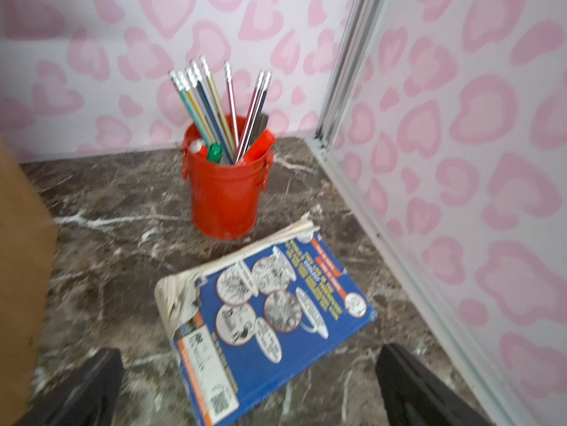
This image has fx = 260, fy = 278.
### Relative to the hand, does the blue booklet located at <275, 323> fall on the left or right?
Right.

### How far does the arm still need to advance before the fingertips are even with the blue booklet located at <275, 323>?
Approximately 12.3 centimeters.

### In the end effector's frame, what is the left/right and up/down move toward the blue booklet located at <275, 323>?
Right 2.4 centimeters, then down 11.7 centimeters.

